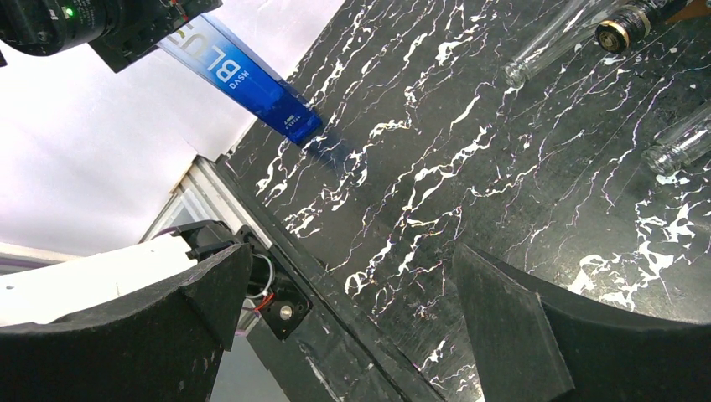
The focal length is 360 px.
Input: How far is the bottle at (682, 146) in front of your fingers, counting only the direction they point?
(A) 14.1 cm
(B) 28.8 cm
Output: A
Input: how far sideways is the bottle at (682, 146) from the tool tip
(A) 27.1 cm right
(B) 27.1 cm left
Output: A
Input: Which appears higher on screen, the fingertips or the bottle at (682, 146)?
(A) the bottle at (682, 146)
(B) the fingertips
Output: A
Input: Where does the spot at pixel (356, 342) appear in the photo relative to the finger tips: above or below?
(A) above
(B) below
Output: B
